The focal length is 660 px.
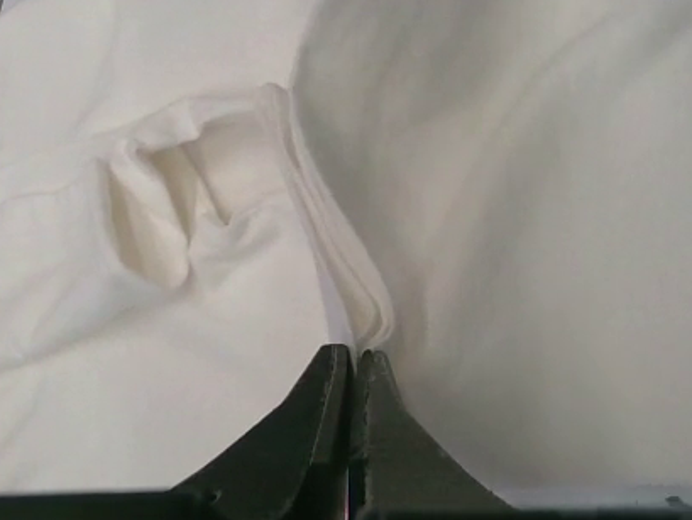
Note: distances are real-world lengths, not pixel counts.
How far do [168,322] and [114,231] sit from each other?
0.168ft

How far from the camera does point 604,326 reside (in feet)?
0.624

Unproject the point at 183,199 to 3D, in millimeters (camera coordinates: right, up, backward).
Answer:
(-71, 27, -294)

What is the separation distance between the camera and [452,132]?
20.5cm

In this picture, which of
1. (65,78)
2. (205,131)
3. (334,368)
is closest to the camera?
(334,368)

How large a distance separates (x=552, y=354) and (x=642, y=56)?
9.3cm

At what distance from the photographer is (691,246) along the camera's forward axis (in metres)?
0.182

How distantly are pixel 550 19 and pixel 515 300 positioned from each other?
88 mm

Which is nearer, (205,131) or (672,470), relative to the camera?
(672,470)

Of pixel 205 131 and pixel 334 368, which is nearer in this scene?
pixel 334 368

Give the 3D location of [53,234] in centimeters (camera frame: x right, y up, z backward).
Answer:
(-14.2, 1.2, -33.1)

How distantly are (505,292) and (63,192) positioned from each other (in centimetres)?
23.0

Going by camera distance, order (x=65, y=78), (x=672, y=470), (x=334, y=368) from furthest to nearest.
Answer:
1. (x=65, y=78)
2. (x=672, y=470)
3. (x=334, y=368)

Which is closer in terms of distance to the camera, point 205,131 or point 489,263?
point 489,263

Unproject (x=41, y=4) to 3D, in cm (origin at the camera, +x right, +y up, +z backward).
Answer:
(-15.3, 12.9, -34.0)

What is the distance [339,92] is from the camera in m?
0.186

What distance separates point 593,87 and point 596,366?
0.084 metres

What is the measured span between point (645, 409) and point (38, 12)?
1.094 ft

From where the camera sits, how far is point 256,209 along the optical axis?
0.906 feet

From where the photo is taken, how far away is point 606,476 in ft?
0.620

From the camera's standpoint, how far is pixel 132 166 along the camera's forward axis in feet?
0.999

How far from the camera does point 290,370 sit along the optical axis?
26.5cm

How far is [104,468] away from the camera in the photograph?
12.19 inches
